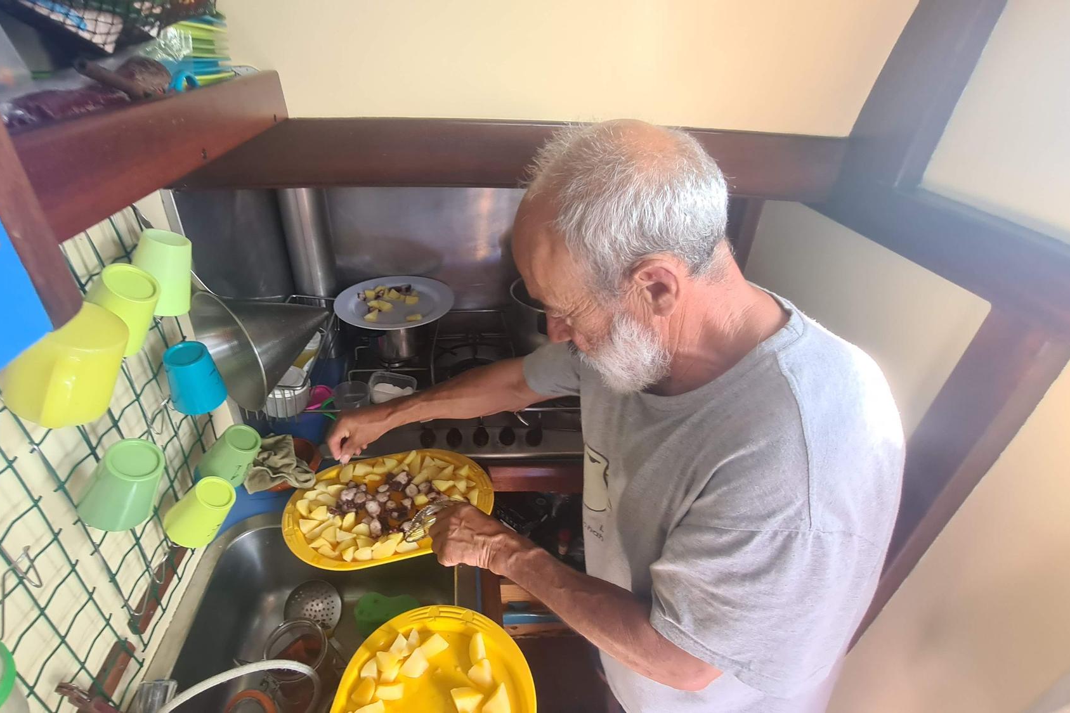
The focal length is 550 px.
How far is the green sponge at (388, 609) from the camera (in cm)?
118.5
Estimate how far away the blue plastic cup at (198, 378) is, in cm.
91.8
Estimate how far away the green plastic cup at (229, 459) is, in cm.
104.8
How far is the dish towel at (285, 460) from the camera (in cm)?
121.7
